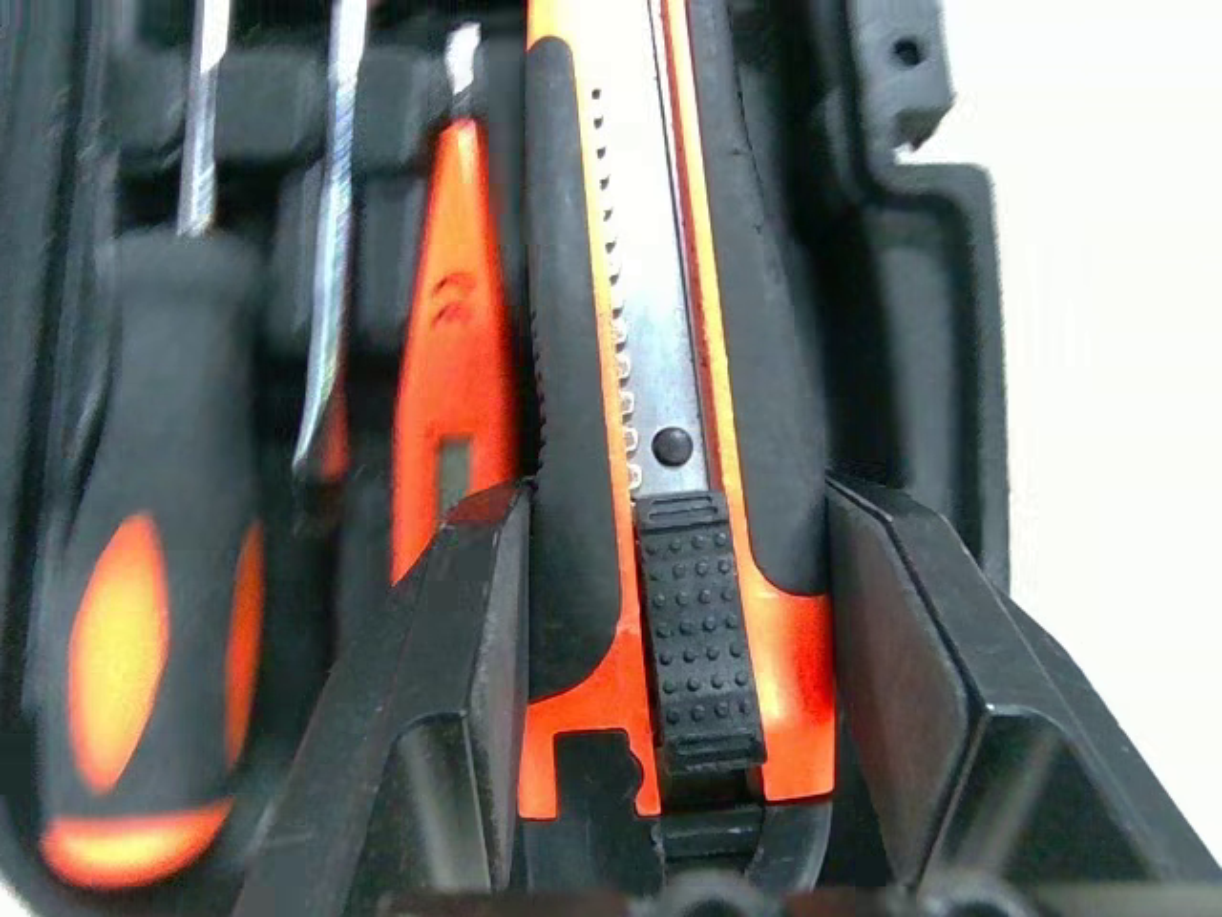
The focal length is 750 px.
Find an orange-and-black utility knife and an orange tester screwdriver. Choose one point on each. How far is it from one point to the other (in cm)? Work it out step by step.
Orange-and-black utility knife: at (680, 616), depth: about 9.0 cm
Orange tester screwdriver: at (455, 415), depth: about 10.5 cm
Difference in the image plane: about 3.9 cm
Depth difference = 10.5 - 9.0 = 1.5 cm
Distance = sqrt(difference in the image plane^2 + depth difference^2) = sqrt(3.9^2 + 1.5^2) = 4.2 cm
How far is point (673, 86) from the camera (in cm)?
10.7
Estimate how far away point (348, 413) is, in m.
0.11
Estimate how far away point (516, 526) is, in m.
0.09
